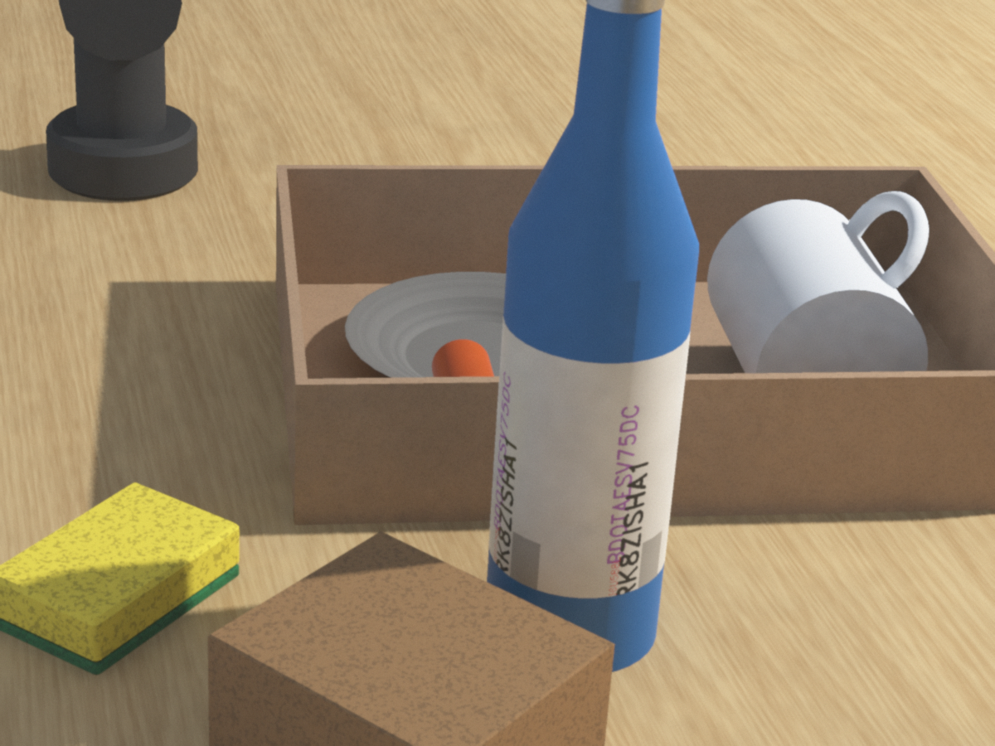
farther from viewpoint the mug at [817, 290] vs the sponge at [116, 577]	the mug
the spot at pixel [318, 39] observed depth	1574 mm
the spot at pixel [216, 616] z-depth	892 mm
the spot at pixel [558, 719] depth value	759 mm
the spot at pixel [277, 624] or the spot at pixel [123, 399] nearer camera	the spot at pixel [277, 624]
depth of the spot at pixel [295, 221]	1164 mm
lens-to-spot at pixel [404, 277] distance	1190 mm
